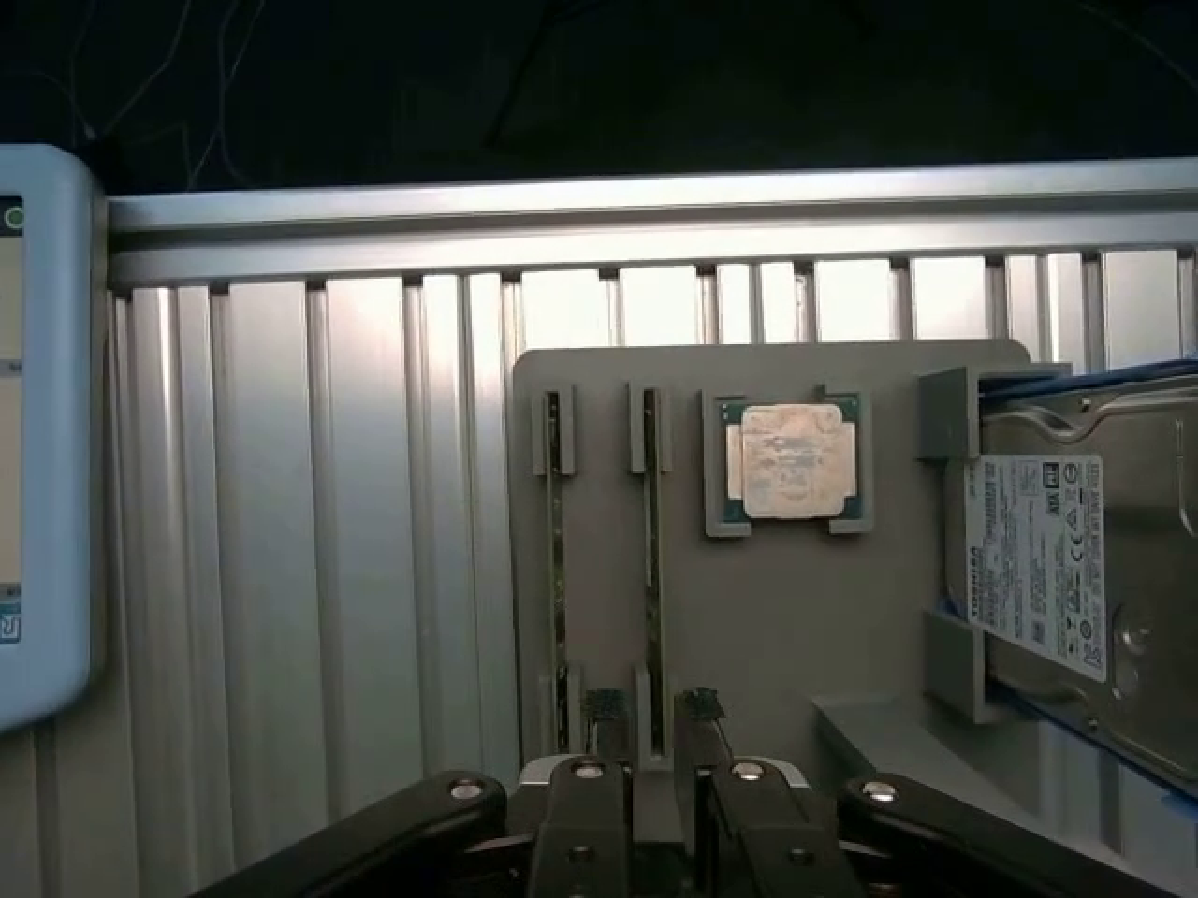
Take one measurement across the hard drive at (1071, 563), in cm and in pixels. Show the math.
Physical size ≈ 10.3 cm
Edges: (1071, 378), (1071, 726)
Size in pixels = 726 − 378 = 348 px
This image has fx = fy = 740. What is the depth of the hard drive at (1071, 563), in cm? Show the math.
Depth = focal length × physical size / size in pixels = 740 × 10.3 / 348 = 21.9 cm
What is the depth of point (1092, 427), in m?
0.201
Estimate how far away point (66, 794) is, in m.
0.299
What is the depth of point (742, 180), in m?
0.301
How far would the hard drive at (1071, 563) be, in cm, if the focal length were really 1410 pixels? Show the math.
Depth = focal length × physical size / size in pixels = 1410 × 10.3 / 348 = 41.7 cm
